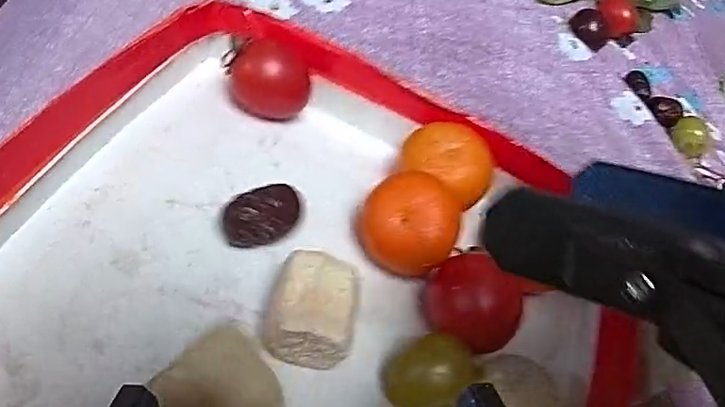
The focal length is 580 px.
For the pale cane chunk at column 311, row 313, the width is 2 cm.
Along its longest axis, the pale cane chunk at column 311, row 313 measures 3 cm.
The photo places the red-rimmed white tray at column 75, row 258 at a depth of 17 cm.
